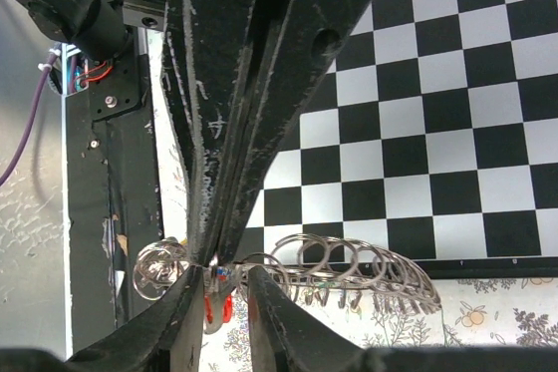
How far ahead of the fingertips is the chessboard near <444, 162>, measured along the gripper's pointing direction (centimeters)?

Around 18.1 centimeters to go.

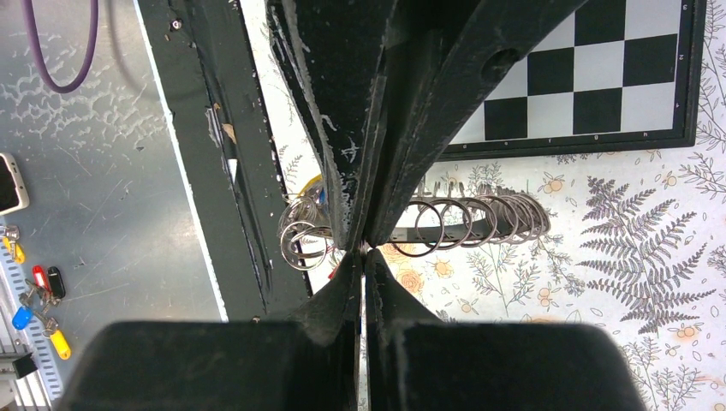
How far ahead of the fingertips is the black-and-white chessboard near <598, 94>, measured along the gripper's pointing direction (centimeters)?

Around 18.2 centimeters to go.

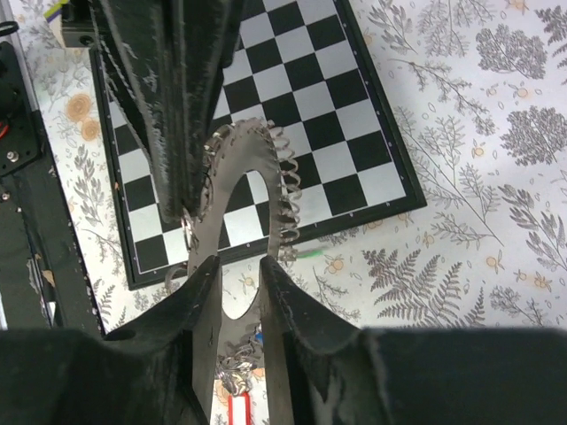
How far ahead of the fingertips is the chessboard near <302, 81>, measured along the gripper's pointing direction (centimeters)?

Around 29.2 centimeters to go.

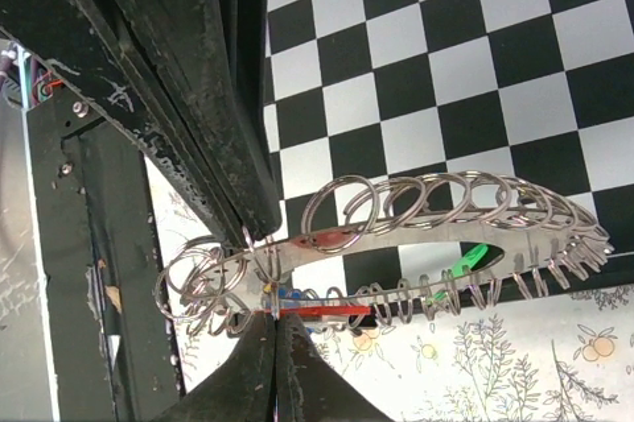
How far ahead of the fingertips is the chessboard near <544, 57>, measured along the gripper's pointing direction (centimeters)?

Around 21.0 centimeters to go.

